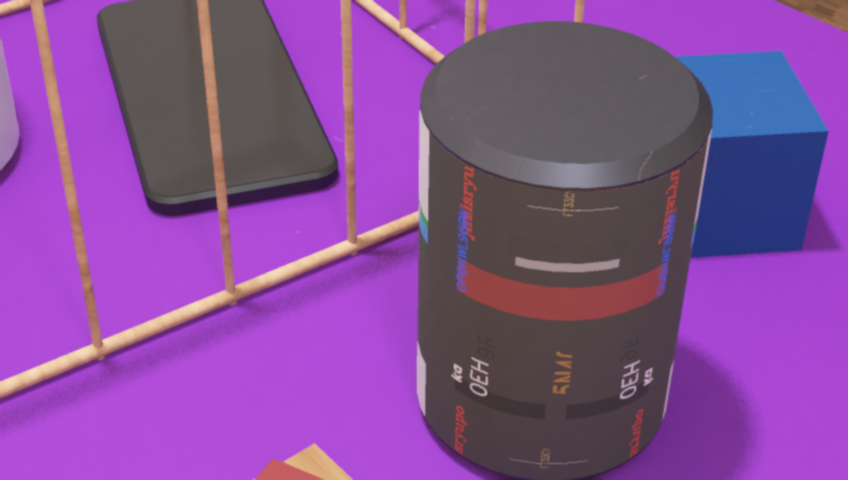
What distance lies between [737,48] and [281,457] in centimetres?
28.3

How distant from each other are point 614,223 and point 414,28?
0.896 feet

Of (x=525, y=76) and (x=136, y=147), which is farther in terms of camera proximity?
(x=136, y=147)

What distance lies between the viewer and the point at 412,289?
468mm

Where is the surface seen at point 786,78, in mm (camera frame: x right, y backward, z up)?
(121, -479, 54)

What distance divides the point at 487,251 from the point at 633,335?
1.86 inches

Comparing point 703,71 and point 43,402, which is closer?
point 43,402

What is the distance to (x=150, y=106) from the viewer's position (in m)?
0.535

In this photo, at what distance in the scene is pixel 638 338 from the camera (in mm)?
373

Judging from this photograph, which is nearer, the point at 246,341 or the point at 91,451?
the point at 91,451

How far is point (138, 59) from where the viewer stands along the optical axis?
1.841 ft

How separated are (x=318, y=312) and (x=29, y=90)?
0.576 feet

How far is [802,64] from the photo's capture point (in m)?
0.579

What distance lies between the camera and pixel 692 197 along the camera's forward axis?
1.174 ft

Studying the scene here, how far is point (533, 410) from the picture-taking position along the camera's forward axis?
15.02 inches

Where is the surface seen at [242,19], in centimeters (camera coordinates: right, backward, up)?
(-7.4, -58.6, 9.0)

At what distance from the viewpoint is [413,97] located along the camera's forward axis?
1.828 ft
